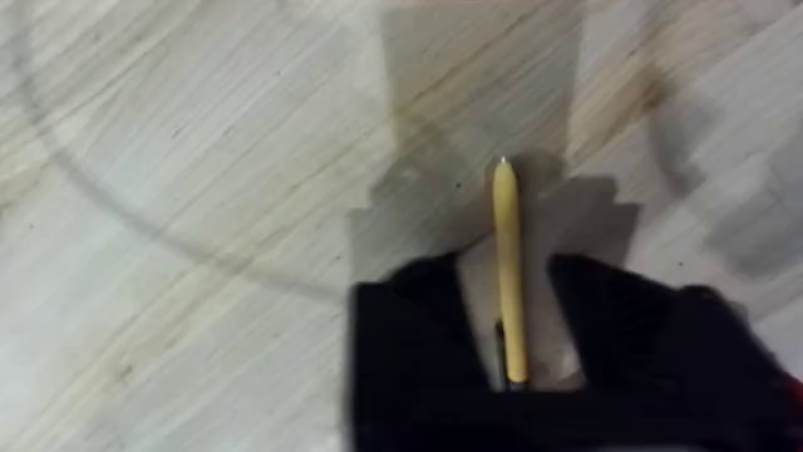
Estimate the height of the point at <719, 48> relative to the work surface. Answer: About 0.0 cm
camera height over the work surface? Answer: About 17.9 cm
